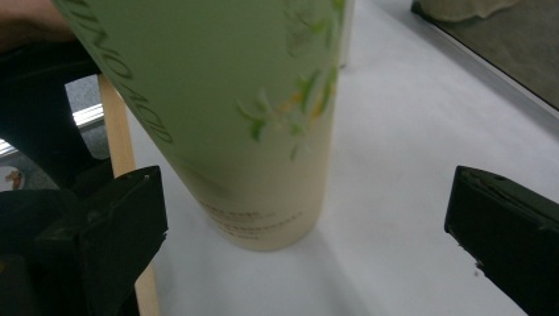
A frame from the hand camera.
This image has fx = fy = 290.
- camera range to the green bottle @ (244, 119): 85 millimeters
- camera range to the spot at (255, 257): 177 millimeters
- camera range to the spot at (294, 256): 175 millimeters
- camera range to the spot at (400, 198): 189 millimeters
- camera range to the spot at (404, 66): 260 millimeters
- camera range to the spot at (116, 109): 263 millimeters
